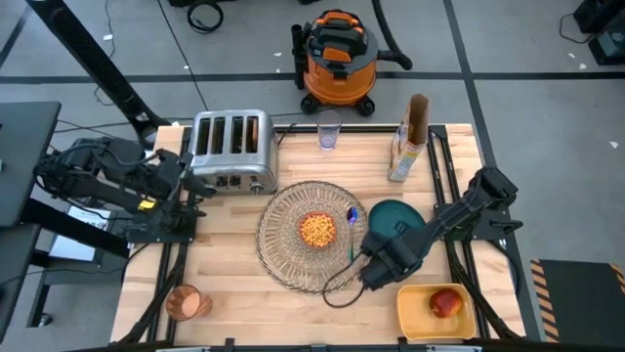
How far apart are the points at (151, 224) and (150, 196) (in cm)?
7.4
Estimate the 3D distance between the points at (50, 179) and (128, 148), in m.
0.33
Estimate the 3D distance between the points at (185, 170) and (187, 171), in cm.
1.4
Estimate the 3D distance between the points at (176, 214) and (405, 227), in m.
0.56
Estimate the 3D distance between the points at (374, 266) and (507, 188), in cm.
32.7
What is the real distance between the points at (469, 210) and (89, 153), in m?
0.74
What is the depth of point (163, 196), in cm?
62.3
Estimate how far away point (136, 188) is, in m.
0.61
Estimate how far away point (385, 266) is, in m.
0.68
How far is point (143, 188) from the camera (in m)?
0.61
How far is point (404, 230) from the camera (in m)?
0.81
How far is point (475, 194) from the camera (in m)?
0.62
